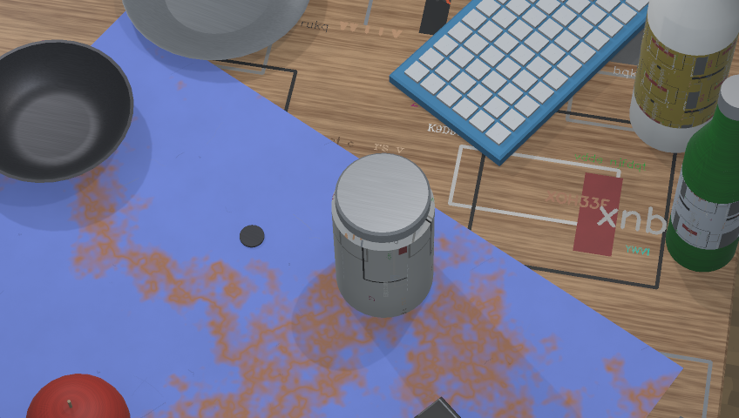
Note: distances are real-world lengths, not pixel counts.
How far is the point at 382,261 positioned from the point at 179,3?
384 mm

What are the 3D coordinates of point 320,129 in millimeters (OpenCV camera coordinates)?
(-43, -70, 1729)

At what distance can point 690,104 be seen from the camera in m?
1.643

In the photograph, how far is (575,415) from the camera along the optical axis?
5.215 ft

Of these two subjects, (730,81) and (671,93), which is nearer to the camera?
(730,81)

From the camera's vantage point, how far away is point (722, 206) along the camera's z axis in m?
1.556

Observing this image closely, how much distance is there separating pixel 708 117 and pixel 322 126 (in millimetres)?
333

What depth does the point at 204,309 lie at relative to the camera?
5.390ft

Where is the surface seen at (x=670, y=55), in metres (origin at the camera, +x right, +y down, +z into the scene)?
(0.243, -0.124, 1.591)

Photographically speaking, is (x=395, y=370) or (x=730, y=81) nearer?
(x=730, y=81)

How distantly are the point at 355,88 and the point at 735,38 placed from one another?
1.140 ft

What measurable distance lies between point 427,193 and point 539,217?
18.2cm

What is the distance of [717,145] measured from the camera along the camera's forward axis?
150.9 cm

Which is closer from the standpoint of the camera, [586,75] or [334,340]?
[334,340]

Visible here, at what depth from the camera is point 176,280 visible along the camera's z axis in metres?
1.657

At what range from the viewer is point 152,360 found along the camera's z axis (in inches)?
63.81

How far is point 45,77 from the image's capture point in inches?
68.89
